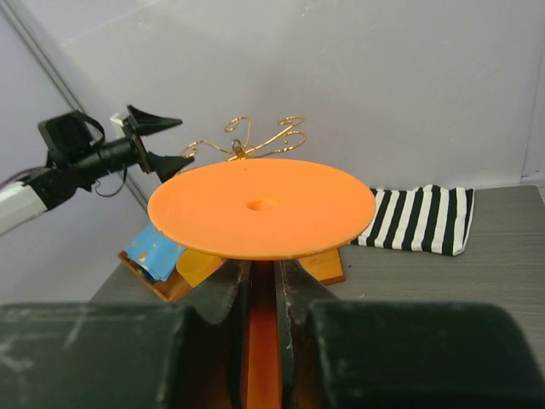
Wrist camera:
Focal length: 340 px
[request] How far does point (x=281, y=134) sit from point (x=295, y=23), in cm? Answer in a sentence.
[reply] The real-world distance between point (x=295, y=23) and point (x=281, y=134) is approximately 23.9 cm.
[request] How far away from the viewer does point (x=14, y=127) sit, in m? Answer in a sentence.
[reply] The distance from the camera to point (x=14, y=127) is 0.870 m.
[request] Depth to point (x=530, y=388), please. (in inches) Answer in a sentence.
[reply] The estimated depth of point (x=530, y=388) from the camera is 1.2 in.
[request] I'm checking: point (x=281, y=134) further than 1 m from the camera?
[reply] no
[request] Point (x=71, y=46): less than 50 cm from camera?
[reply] no
